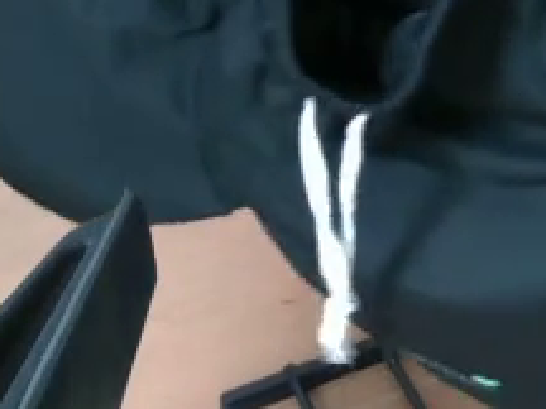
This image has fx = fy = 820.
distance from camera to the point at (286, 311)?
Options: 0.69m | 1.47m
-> 1.47m
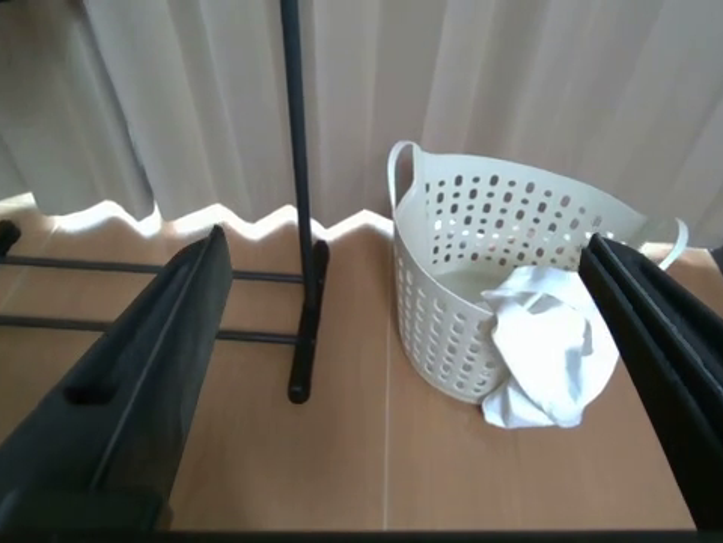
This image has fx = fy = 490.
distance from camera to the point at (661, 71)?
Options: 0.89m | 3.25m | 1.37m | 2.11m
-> 0.89m
